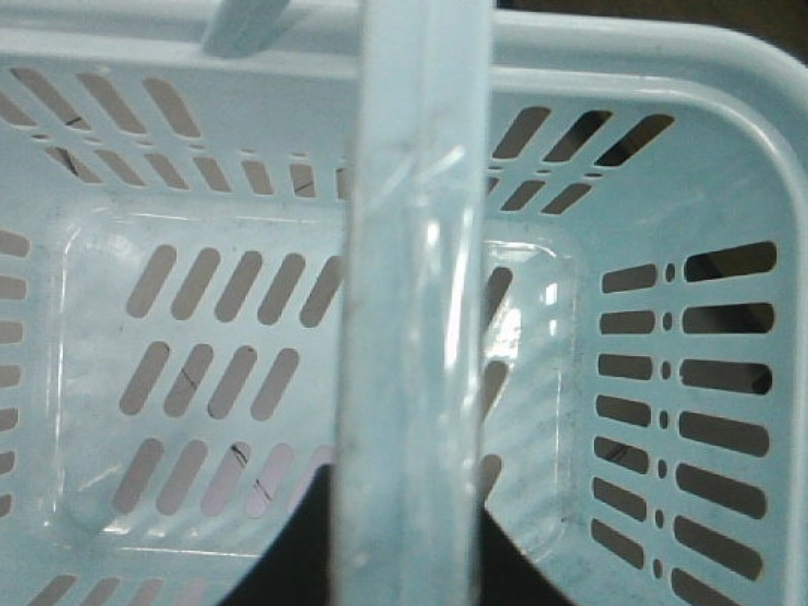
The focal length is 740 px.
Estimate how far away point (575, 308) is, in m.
0.311
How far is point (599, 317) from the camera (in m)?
0.294
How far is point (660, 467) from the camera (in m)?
0.249
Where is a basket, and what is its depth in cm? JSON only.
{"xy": [139, 228], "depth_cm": 30.9}
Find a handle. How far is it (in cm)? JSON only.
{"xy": [406, 487], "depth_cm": 7.6}
